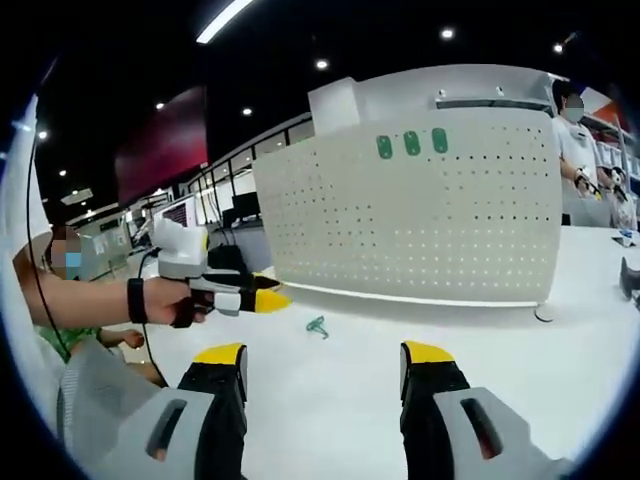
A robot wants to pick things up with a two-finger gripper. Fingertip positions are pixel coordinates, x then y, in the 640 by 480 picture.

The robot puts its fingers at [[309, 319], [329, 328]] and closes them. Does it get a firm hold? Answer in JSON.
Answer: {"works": true}

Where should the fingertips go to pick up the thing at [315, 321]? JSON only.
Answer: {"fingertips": [[298, 335], [332, 317]]}

